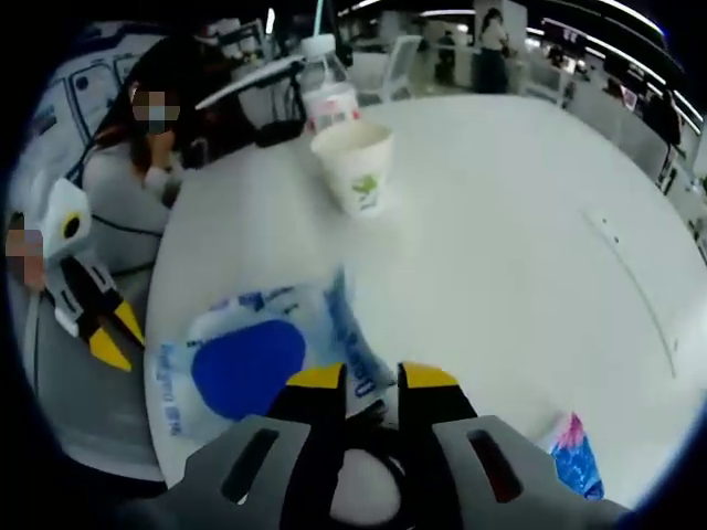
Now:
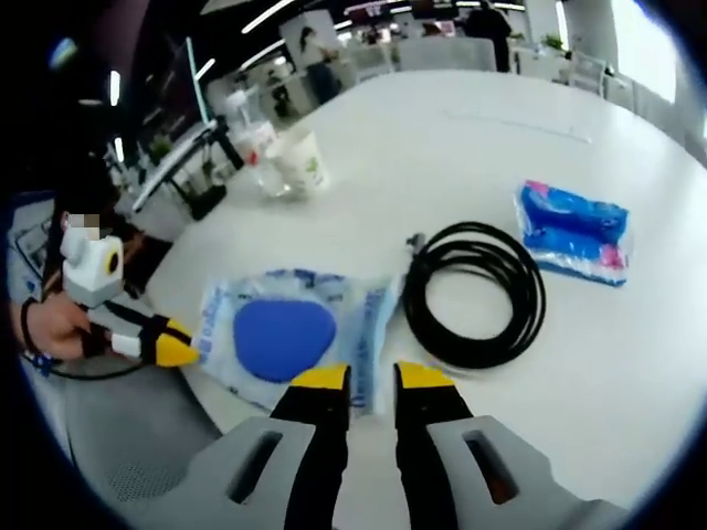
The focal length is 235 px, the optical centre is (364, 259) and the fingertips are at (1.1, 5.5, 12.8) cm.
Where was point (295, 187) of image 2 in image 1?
[336, 196]
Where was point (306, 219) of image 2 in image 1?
[330, 241]
